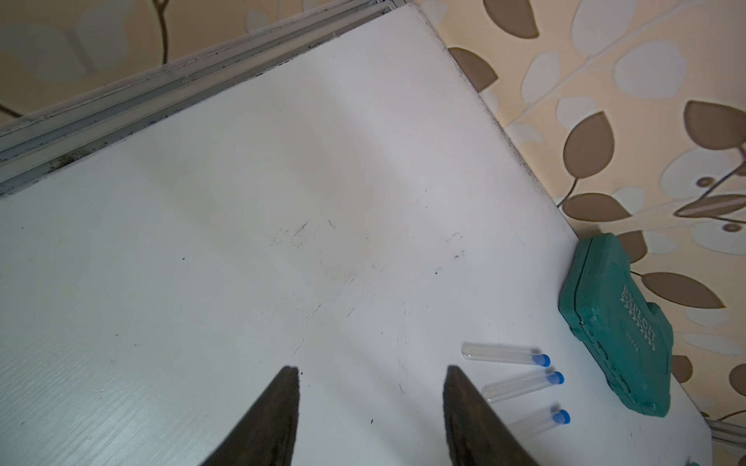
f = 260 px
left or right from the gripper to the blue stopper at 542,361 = Right.
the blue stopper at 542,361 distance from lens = 37.8 cm.
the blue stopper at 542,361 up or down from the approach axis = Down.
